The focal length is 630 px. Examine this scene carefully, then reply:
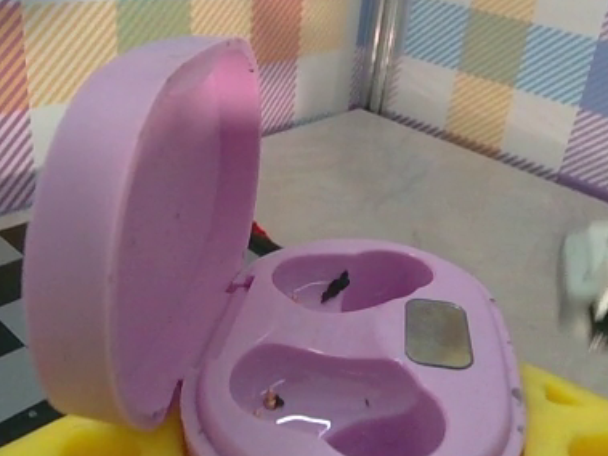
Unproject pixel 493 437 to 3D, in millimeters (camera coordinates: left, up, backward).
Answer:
(-19, -21, -63)

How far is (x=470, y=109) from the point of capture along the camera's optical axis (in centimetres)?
86.0

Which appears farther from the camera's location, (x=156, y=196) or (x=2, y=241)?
(x=2, y=241)

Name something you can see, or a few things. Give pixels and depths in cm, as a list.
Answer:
- open charging case (345,386): 7.7 cm

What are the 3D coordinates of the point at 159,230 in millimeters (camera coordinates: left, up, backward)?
(18, 0, -80)

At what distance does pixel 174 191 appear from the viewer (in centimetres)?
8.4

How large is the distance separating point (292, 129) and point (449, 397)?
0.733m

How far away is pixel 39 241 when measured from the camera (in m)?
0.052

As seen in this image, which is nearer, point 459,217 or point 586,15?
point 459,217

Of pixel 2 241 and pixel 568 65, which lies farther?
pixel 568 65

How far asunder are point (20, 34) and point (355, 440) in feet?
1.756

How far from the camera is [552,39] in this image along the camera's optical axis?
755 millimetres

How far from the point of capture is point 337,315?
8.6 centimetres

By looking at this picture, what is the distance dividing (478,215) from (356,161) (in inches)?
6.25

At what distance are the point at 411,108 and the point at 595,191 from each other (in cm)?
28.8

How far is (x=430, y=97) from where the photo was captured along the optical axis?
89.5 cm

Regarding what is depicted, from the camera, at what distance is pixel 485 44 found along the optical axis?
0.815 meters

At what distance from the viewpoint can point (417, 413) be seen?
72 millimetres
